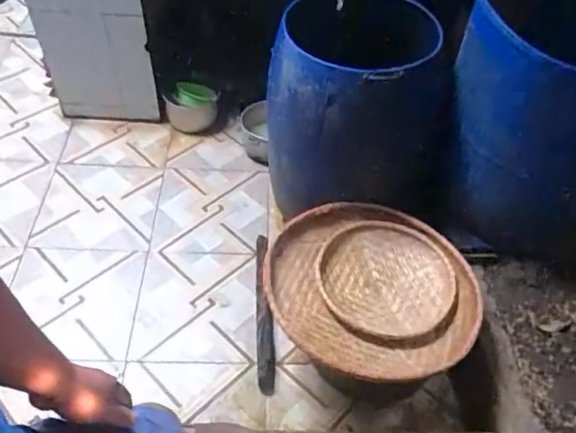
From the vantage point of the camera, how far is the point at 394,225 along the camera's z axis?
1533mm

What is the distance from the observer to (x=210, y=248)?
1875 mm

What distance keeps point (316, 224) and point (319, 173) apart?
0.510 feet

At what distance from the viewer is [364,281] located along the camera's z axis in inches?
58.55

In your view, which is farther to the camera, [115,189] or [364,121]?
[115,189]

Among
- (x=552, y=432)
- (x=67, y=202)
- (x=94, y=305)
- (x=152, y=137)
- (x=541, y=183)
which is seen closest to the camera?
(x=552, y=432)

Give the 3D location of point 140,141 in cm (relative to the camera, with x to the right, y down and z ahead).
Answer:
(-58.9, -30.0, 212.4)

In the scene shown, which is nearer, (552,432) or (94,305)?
(552,432)

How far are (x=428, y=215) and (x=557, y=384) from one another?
572 millimetres

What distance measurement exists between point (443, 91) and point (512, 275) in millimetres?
653

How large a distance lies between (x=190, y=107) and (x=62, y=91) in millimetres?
524

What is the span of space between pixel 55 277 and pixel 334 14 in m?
1.199

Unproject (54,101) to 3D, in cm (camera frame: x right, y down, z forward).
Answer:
(-97.8, -48.0, 223.1)

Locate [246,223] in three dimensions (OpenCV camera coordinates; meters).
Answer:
(-0.151, 0.024, 1.942)

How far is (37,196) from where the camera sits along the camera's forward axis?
6.406 feet

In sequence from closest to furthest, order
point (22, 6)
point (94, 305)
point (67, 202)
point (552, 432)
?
1. point (552, 432)
2. point (94, 305)
3. point (67, 202)
4. point (22, 6)

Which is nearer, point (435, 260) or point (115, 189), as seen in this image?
point (435, 260)

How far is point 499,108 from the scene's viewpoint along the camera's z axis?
136.7 cm

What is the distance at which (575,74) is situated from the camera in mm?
1201

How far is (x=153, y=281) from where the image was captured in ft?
5.815

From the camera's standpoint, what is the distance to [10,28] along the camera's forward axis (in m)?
2.505

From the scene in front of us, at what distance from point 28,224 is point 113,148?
1.415ft

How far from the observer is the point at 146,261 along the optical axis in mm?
1816
